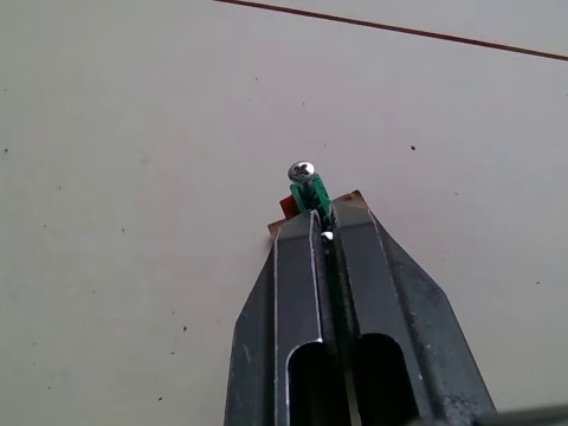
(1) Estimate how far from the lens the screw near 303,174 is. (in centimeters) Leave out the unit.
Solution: 10.2
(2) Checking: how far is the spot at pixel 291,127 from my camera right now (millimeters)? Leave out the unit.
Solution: 138
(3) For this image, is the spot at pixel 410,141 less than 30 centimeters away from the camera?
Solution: Yes
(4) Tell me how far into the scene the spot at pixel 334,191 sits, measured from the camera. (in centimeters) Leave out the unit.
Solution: 12.2
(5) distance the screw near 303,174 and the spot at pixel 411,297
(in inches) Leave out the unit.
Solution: 1.7
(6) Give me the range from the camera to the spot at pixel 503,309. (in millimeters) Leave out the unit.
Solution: 100
